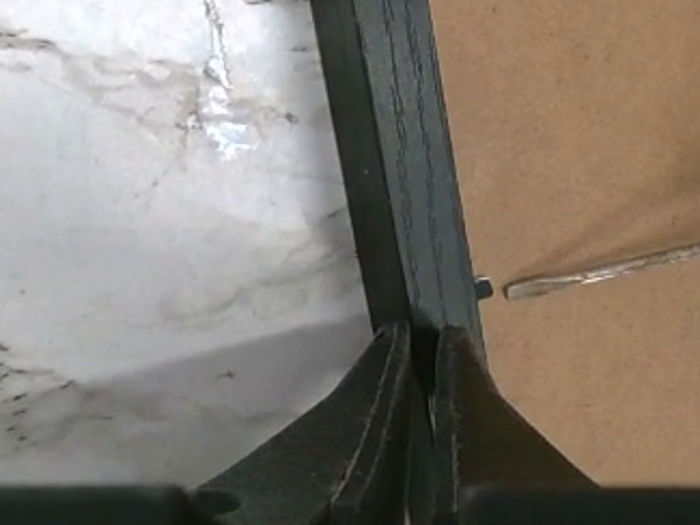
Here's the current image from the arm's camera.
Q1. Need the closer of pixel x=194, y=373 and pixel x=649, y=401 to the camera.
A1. pixel x=194, y=373

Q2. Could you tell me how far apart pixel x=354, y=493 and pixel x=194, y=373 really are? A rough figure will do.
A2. ~0.07 m

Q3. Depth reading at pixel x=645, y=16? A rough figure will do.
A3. ~0.18 m

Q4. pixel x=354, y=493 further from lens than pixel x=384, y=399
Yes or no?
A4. no

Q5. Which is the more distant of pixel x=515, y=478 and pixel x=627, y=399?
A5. pixel x=627, y=399

